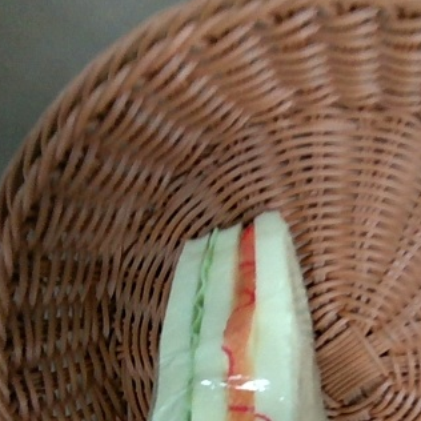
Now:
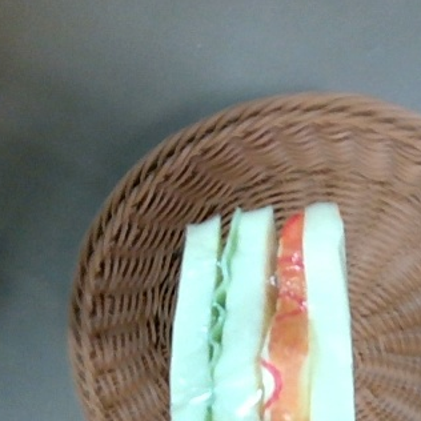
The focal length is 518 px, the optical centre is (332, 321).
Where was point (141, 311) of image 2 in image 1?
[91, 288]
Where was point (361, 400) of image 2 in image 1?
out of view
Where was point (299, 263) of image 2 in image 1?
moved
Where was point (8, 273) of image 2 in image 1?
out of view
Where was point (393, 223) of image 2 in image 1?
out of view
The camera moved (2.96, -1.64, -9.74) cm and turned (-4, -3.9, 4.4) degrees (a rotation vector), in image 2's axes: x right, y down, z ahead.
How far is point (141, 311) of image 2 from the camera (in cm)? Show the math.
Same point in image 1: (91, 288)
Lens distortion: small
With the camera's turn undone = (91, 288) rotated by (4, 3.9, -4.4) degrees = (128, 270)
Parallax in y = 270 - 311 = -41 px
Pixels from centre = 270 - 321 = -51 px
Depth = (focal length * move down - pixels from centre * move ahead) / parallax = (518 * (-1.64) - (-51) * (-9.74)) / (-41) = (-849.52 - 496.74) / (-41) = -1346.26 / (-41) = 32.8 cm
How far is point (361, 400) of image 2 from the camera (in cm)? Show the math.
Same point in image 1: out of view, so can't triangulate
Depth by eye ~ 34.0 cm
